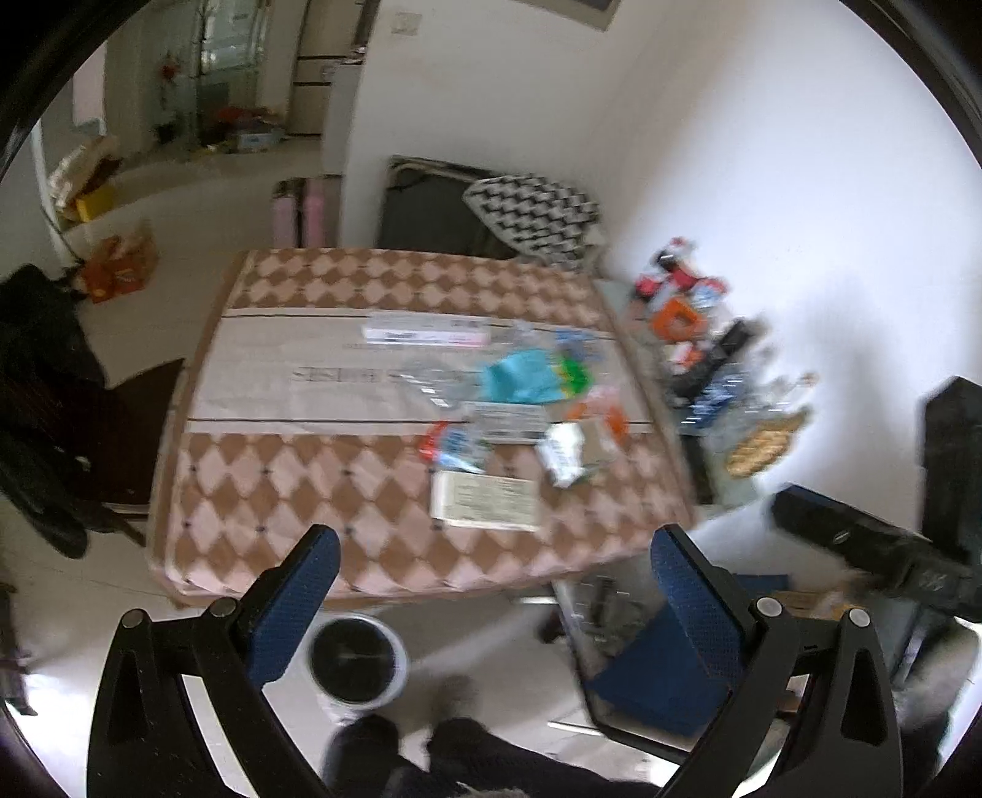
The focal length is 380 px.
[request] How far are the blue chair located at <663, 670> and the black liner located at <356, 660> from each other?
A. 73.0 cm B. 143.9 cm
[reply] A
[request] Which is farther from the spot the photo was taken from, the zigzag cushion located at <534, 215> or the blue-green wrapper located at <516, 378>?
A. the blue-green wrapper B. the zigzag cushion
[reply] B
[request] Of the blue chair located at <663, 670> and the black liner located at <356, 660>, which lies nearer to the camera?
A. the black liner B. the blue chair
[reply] B
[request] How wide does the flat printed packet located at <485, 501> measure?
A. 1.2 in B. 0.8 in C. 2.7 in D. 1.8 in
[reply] C
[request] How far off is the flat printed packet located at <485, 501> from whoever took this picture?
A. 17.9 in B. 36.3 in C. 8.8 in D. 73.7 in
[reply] A
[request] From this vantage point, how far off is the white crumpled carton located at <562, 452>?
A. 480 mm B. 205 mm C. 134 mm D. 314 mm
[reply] A
